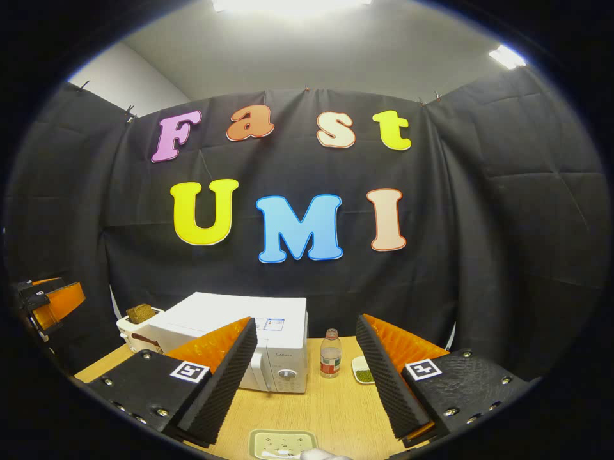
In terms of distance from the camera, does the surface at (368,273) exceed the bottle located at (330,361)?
yep
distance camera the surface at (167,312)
approx. 44.5 centimetres
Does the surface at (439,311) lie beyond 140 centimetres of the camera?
nope
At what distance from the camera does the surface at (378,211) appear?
approx. 85.1 centimetres
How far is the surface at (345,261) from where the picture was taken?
approx. 83.7 centimetres
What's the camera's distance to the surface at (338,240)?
approx. 84.1 centimetres
